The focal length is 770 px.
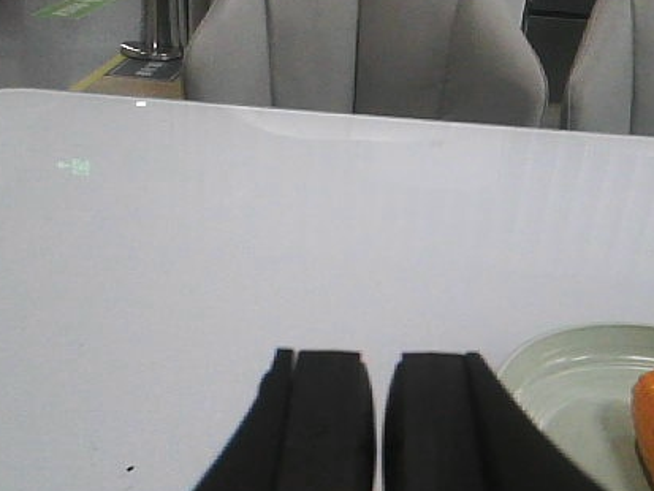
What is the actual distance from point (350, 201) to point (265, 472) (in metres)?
0.561

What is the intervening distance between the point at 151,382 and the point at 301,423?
0.337m

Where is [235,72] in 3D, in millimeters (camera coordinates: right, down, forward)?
(-120, -228, 1028)

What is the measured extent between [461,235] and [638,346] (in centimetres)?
19.3

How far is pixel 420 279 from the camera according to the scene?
0.529 meters

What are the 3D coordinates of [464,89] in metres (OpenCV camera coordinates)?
(0.193, -0.219, 1.071)

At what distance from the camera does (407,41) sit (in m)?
1.097

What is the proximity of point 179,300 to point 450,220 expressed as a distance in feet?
0.776

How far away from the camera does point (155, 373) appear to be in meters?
0.422

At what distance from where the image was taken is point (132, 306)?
1.575 ft

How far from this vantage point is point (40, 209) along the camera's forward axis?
0.595 meters

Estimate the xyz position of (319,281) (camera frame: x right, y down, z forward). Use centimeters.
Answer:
(-0.5, 2.4, 52.0)

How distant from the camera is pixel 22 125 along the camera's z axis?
74.1cm

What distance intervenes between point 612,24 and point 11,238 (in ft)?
2.824

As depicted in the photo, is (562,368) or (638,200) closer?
(562,368)

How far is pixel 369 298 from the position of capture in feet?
1.646

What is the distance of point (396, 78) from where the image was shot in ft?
3.642

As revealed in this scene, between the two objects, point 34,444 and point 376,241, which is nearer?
point 34,444

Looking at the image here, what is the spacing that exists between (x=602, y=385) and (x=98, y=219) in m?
0.371

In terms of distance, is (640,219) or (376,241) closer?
(376,241)

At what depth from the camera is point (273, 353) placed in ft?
1.455

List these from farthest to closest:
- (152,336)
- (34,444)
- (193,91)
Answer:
(193,91), (152,336), (34,444)

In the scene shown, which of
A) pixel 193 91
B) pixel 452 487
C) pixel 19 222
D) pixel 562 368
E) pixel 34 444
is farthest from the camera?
pixel 193 91
